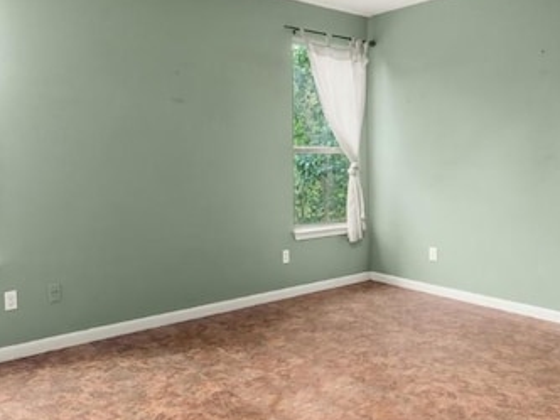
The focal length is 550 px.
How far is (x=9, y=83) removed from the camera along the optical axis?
3.30 meters

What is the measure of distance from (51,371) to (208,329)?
1126 millimetres

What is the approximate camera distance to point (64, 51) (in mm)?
3501

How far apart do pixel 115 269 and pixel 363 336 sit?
1.77 meters

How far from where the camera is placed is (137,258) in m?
3.95

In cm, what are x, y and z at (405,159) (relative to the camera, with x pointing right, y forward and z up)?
(119, 524, 49)

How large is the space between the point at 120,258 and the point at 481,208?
2943mm

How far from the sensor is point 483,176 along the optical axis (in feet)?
15.3

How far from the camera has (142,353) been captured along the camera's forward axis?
356cm

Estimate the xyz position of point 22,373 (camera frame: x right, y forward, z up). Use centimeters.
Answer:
(-147, 323, -92)

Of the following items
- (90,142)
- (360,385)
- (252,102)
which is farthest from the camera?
(252,102)

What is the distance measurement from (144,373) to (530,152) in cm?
326

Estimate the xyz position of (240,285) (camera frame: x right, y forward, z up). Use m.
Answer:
(-0.33, 4.58, -0.61)

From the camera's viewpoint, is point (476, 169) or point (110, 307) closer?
point (110, 307)

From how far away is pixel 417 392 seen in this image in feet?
9.90

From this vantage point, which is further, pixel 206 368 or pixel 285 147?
pixel 285 147

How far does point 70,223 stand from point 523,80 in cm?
357

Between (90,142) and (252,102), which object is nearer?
(90,142)

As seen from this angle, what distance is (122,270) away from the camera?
3.89m

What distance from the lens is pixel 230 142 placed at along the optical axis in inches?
174

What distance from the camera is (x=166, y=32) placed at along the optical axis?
3.97 m

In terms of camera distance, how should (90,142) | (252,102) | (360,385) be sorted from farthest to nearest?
1. (252,102)
2. (90,142)
3. (360,385)

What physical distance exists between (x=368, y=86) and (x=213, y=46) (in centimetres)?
188
